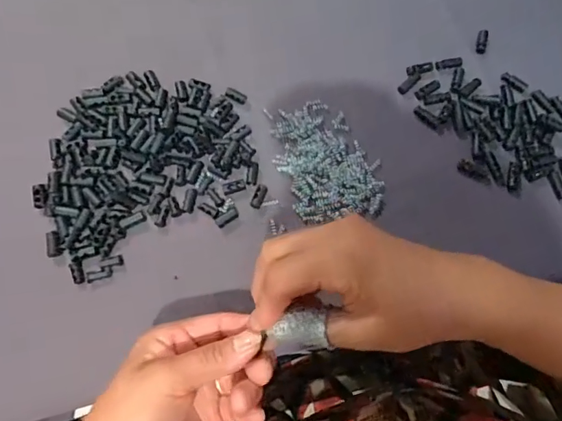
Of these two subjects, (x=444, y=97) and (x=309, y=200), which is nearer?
(x=309, y=200)

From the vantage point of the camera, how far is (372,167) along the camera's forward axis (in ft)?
1.269

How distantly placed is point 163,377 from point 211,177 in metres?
0.170

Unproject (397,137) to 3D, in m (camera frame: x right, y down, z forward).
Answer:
(0.107, -0.068, 0.407)

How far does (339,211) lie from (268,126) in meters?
0.099

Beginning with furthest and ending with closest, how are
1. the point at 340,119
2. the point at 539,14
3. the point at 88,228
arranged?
the point at 539,14 → the point at 340,119 → the point at 88,228

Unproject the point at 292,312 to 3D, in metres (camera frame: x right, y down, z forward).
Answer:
(0.007, 0.058, 0.264)

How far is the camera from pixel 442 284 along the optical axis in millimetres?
245

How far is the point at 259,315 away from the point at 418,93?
0.265 m

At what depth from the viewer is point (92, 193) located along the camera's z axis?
0.372 metres

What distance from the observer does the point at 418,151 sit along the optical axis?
0.403 m

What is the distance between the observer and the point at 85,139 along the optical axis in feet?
1.274

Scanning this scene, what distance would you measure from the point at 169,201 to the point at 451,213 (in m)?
0.239

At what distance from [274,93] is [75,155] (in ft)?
0.575

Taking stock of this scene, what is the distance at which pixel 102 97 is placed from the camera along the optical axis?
0.403 metres

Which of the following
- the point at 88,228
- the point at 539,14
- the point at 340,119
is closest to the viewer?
the point at 88,228

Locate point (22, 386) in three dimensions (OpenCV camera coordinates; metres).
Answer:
(-0.264, 0.180, 0.498)

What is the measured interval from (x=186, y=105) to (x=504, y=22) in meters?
0.451

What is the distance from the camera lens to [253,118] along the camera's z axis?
1.312 feet

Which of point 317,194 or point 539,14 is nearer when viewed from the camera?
point 317,194

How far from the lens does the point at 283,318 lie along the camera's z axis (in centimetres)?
26.5

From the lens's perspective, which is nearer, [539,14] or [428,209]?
[428,209]

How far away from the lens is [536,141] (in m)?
0.395
